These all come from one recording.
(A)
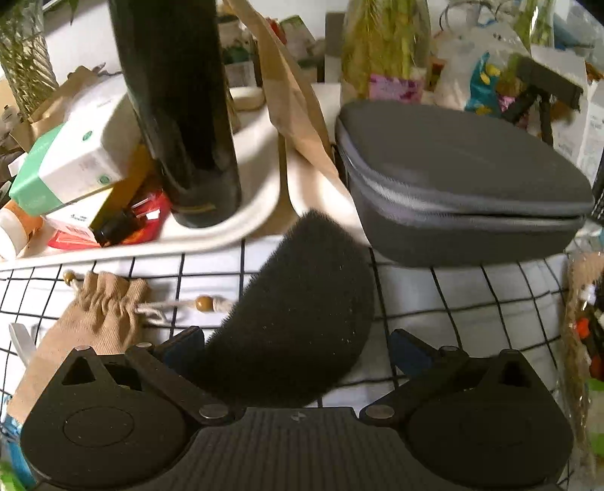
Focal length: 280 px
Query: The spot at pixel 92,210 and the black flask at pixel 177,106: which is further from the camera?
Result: The spot at pixel 92,210.
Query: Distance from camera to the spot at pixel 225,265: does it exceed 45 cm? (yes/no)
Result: No.
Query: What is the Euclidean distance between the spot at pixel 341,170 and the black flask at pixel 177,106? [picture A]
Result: About 12.2 cm.
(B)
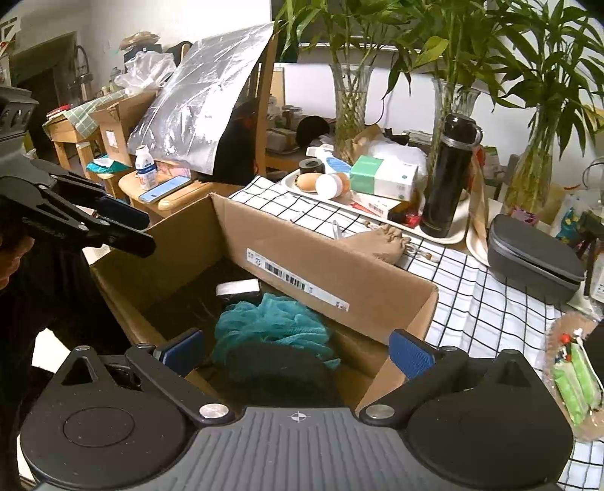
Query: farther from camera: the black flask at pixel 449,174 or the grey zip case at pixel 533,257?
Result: The black flask.
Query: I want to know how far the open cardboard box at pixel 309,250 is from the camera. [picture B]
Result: About 25.6 cm.
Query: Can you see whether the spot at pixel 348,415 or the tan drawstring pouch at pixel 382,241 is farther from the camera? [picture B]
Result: The tan drawstring pouch at pixel 382,241.
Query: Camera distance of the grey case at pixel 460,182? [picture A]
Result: About 13.6 cm.
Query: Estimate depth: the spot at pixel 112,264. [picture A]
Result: About 20.4 cm.
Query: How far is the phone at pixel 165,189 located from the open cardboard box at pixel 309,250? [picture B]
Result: About 66.3 cm.
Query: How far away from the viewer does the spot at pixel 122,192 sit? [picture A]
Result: About 20.9 cm.
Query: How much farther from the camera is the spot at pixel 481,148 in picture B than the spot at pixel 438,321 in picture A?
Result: 56.1 cm.
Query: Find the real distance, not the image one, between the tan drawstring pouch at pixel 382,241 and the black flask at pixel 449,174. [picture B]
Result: About 18.1 cm.
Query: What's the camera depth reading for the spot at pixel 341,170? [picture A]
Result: About 19.9 cm.
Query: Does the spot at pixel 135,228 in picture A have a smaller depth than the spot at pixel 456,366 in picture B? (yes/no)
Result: No.
